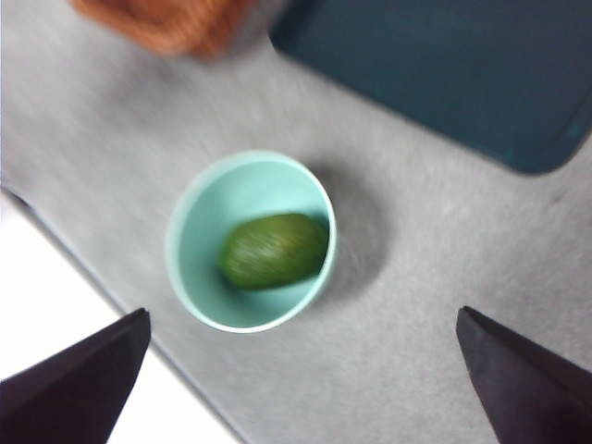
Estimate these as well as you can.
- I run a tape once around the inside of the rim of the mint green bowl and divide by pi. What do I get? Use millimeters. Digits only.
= 108
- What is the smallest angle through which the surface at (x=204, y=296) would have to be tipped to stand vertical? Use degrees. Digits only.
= 19
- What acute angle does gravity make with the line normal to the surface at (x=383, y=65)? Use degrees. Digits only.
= 1
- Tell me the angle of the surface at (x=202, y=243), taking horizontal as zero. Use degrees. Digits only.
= 67
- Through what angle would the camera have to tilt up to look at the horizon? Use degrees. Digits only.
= 64
